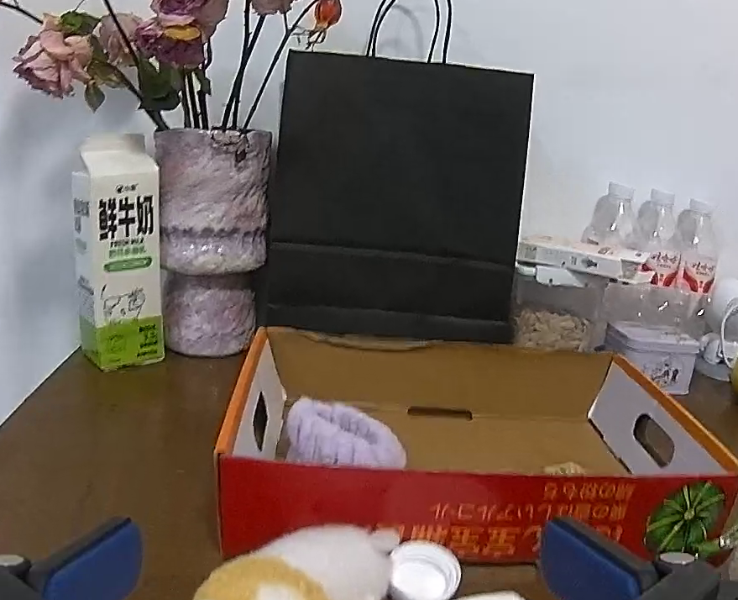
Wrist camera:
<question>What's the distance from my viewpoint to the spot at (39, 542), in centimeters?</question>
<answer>32.0cm</answer>
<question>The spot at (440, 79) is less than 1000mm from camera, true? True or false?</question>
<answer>true</answer>
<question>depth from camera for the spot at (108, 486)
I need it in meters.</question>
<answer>0.391m</answer>
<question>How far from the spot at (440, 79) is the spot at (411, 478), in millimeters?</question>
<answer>423mm</answer>
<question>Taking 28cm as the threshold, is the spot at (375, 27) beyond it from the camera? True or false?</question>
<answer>true</answer>
